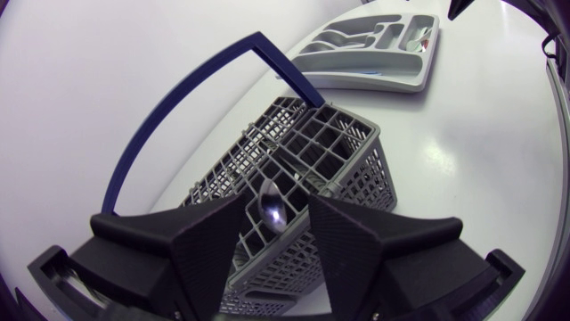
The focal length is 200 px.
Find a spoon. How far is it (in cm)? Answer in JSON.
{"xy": [270, 201], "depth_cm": 10.7}
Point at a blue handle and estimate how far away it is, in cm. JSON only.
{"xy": [256, 43], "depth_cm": 13.5}
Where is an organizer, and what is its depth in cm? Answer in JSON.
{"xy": [357, 57], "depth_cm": 36.0}
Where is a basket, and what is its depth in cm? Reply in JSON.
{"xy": [309, 148], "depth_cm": 15.4}
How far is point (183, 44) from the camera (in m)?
0.59
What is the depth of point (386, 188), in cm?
16.3
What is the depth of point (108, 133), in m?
0.52
